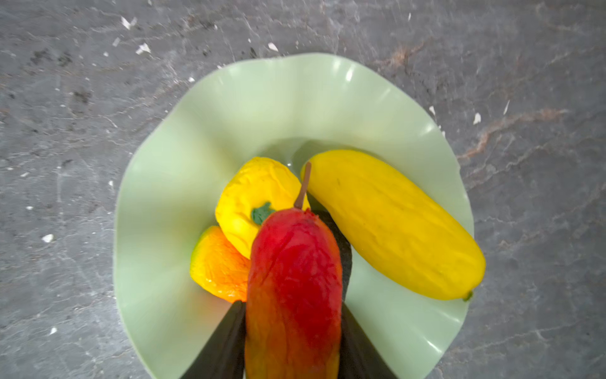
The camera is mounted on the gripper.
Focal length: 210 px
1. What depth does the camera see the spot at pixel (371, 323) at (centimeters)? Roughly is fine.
16
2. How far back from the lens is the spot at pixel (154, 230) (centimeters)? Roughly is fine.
13
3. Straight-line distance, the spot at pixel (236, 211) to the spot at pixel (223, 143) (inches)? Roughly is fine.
2
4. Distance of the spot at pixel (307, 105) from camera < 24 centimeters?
yes
